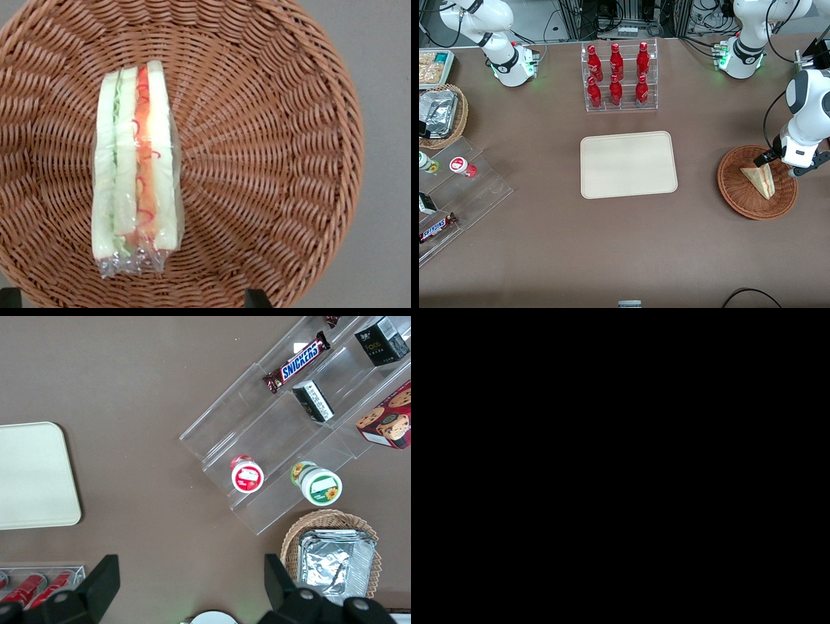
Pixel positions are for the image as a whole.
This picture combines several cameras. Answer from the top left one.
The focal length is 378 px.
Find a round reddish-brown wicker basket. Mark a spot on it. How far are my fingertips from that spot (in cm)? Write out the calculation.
Where the fingertips would meet: at (135, 294), depth ≈ 16.3 cm
Round reddish-brown wicker basket: at (278, 159), depth ≈ 30.9 cm
Forward = object depth - fingertip depth = 30.9 - 16.3 = 14.6 cm
Right of the fingertips ≈ 10.6 cm
Down from the fingertips ≈ -6.4 cm
Straight-line distance = √(forward² + right² + down²) = √(14.6² + 10.6² + (-6.4)²) = 19.1 cm
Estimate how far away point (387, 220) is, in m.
0.332
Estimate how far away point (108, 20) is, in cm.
28.7
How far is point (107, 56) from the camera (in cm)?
30.0
